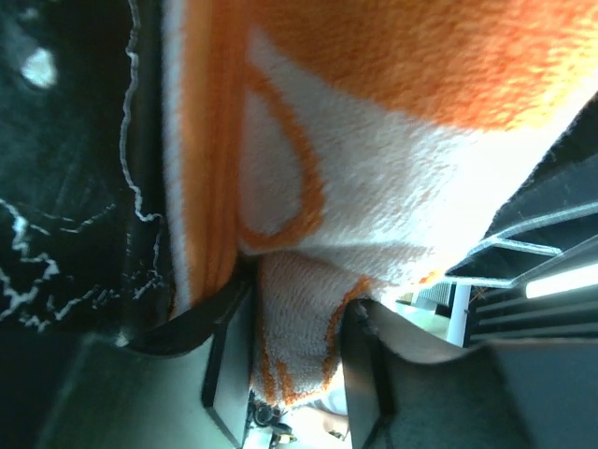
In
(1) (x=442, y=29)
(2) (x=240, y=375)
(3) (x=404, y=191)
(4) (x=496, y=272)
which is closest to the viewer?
(1) (x=442, y=29)

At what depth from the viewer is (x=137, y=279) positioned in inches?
3.48

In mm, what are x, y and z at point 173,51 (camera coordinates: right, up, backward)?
(-26, 36, -73)

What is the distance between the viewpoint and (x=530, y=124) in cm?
7.5

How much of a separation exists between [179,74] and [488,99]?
64mm

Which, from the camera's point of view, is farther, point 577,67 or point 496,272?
point 496,272

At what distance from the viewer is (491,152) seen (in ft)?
0.259

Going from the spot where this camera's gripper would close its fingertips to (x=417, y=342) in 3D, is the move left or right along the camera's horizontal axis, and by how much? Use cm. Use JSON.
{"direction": "right", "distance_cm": 2.5}

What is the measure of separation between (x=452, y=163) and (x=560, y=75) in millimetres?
25

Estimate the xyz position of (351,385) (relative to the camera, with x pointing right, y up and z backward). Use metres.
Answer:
(0.014, -0.044, -0.101)

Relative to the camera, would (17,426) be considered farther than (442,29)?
No

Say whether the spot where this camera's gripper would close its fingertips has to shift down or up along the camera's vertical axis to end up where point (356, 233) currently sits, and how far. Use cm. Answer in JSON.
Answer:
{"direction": "up", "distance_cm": 1.8}

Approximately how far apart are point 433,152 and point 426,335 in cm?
4.0

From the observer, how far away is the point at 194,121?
8.6 centimetres

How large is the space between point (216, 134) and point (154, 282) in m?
0.043

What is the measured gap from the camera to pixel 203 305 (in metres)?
0.098

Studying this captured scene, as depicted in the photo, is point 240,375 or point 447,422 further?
point 240,375

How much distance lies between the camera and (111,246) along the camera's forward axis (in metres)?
0.073

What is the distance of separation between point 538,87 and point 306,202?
55 millimetres

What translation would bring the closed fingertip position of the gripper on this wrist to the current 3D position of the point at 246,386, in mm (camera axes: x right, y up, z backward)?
(-16, -33, 30)

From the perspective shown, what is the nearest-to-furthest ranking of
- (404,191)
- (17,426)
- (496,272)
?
(17,426) → (404,191) → (496,272)

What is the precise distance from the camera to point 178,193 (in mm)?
93

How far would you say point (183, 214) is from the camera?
97mm

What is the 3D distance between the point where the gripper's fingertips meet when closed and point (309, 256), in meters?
0.046

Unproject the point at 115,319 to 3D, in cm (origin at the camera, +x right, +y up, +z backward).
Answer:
(-4.2, -2.1, -8.2)

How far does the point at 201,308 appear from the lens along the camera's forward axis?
0.314 feet

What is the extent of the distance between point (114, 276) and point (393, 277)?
70mm
